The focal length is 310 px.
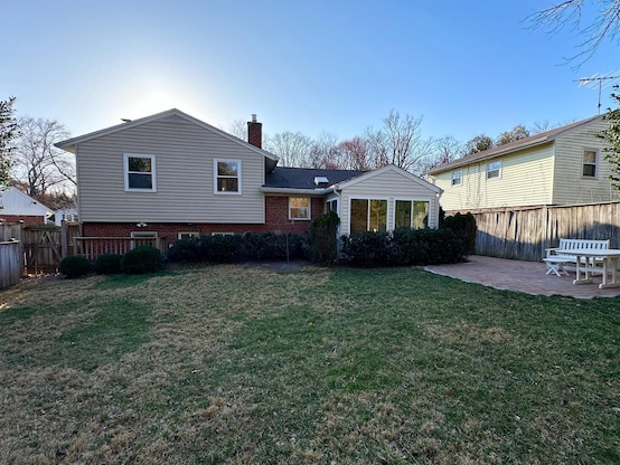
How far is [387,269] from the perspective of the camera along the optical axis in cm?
991

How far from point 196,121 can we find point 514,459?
1418cm

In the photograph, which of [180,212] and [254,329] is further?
[180,212]

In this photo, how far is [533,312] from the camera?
5012 millimetres

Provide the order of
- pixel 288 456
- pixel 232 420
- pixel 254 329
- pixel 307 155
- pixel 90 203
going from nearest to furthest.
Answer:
pixel 288 456, pixel 232 420, pixel 254 329, pixel 90 203, pixel 307 155

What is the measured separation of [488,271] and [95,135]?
1497cm

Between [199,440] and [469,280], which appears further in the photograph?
[469,280]

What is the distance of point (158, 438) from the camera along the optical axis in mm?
2416

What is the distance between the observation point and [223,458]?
2203mm

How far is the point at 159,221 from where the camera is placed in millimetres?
13136

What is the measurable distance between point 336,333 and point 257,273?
545 cm

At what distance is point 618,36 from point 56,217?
43.1 metres

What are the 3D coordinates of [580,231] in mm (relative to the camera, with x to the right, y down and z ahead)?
(9488, -16, 10482)

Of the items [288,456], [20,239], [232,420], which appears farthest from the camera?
[20,239]

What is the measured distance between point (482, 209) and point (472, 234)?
706cm

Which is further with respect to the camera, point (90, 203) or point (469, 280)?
point (90, 203)

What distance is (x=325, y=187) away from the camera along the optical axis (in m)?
15.1

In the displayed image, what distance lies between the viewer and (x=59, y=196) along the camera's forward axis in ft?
127

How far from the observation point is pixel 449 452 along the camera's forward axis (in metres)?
2.18

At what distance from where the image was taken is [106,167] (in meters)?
12.7

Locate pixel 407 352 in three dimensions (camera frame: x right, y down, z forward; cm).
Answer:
(123, 150, 378)

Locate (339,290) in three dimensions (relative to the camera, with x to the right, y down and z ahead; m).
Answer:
(0.71, 1.35, 7.16)

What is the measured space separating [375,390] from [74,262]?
10243mm
